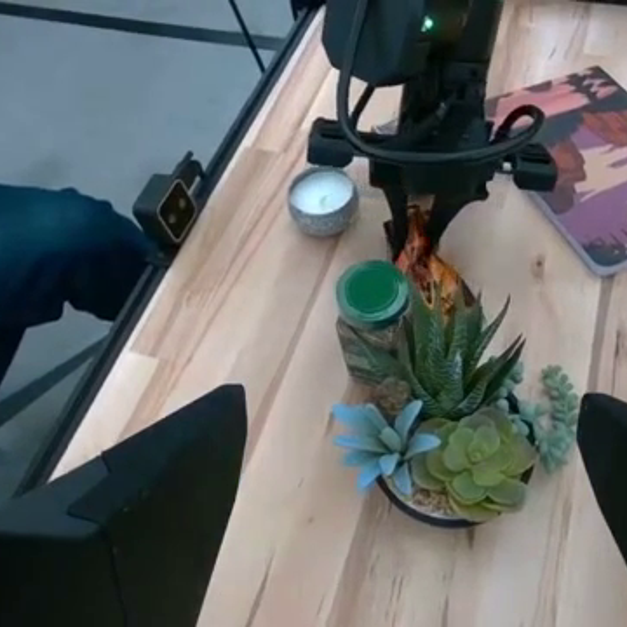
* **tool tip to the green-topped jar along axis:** 23 centimeters
